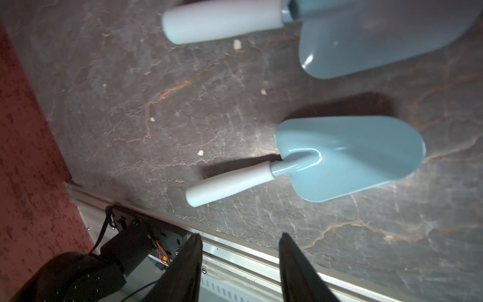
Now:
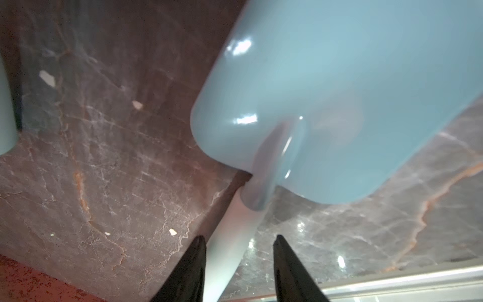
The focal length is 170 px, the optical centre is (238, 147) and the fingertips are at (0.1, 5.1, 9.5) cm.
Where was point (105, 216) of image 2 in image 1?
[168, 110]
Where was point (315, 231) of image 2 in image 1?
[277, 209]
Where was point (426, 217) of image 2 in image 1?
[326, 233]
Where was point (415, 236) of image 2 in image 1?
[315, 241]
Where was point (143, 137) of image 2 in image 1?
[249, 103]
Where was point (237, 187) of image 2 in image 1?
[266, 159]
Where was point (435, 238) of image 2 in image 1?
[322, 247]
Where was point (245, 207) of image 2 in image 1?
[268, 170]
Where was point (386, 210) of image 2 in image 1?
[314, 219]
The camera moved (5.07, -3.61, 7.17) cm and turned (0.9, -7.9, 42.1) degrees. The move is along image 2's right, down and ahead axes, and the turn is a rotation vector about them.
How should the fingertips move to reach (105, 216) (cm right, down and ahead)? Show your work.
In image 1: (168, 110)
Lens distortion: small
Without the rotation = (168, 110) rotated by (-0.9, 7.9, -42.1) degrees = (187, 160)
Parallax in x = 187 - 105 = 82 px
Pixels from centre = 187 - 238 = -51 px
Depth = (focal length * move right - pixels from centre * move ahead) / parallax = (170 * 5.07 - (-51) * 7.17) / 82 = (861.9 - (-365.67)) / 82 = 1227.57 / 82 = 15.0 cm
Right of the camera ~ -11.8 cm
Down from the camera ~ 5.6 cm
From the fingertips = (right, down, depth) - fingertips = (-11.8, 5.6, 15.0) - (0.1, 5.1, 9.5) = (-11.9, 0.5, 5.5) cm
Between the fingers? no
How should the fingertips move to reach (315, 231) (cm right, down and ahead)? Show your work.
In image 1: (277, 209)
Lens distortion: small
Without the rotation = (277, 209) rotated by (-0.9, 7.9, -42.1) degrees = (336, 162)
Parallax in y = 162 - 231 = -69 px
Pixels from centre = 162 - 147 = 15 px
Depth = (focal length * move down - pixels from centre * move ahead) / parallax = (170 * (-3.61) - 15 * 7.17) / (-69) = (-613.7 - 107.55) / (-69) = -721.25 / (-69) = 10.5 cm
Right of the camera ~ 4.8 cm
Down from the camera ~ 4.8 cm
From the fingertips = (right, down, depth) - fingertips = (4.8, 4.8, 10.5) - (0.1, 5.1, 9.5) = (4.7, -0.3, 1.0) cm
Between the fingers? maybe
